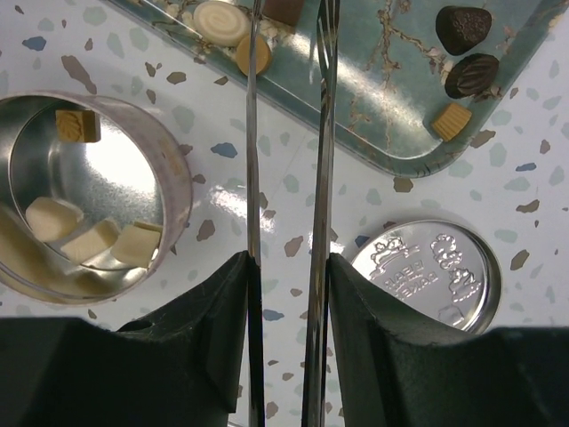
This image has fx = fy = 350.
Input: Estimate the distance from the fingertips to the round tin at (436, 266).
Output: 19.4 centimetres
Input: Is the tray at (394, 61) sitting left or right of the fingertips?
Output: right
Input: How far forward is the tray, measured from the fingertips along where the gripper points?
Output: 16.1 centimetres
